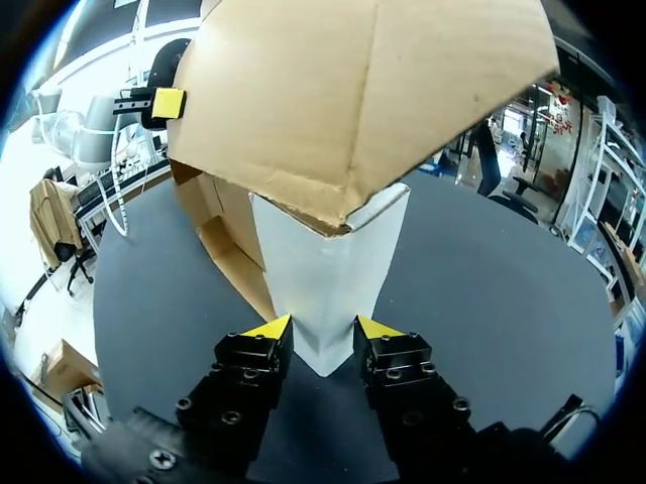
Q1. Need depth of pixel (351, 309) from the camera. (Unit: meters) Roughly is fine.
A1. 0.10

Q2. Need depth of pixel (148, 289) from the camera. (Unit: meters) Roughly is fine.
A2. 0.19

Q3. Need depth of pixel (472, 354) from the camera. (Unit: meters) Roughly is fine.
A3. 0.13

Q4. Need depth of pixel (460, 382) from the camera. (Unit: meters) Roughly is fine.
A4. 0.12

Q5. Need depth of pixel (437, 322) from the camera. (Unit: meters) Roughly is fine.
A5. 0.17

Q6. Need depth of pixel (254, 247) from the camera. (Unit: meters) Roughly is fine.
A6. 0.21

